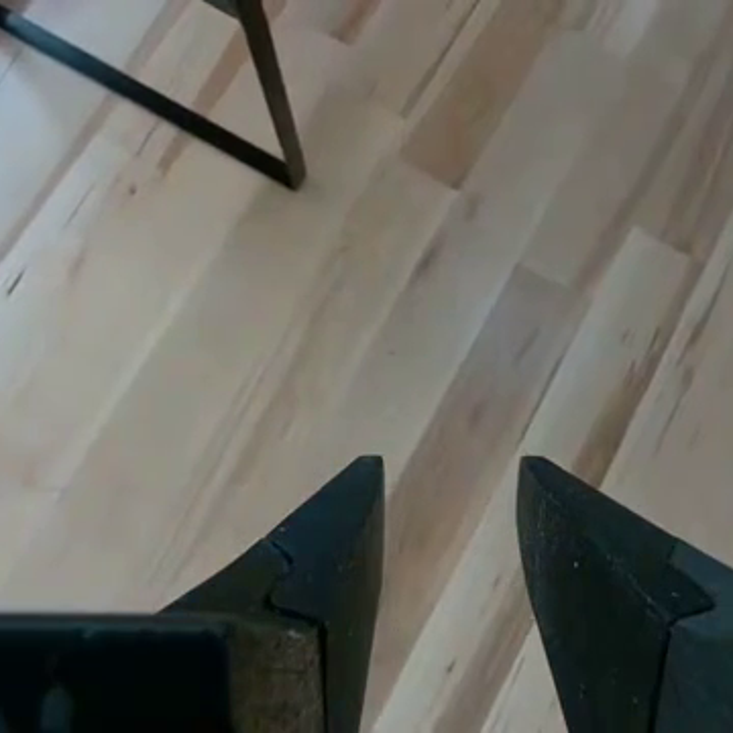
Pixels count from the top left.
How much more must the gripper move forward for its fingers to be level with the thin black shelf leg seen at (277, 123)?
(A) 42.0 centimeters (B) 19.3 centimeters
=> (B)
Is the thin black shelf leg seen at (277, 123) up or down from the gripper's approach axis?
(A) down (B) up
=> (B)
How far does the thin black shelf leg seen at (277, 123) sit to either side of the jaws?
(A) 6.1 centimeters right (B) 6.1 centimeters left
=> (B)
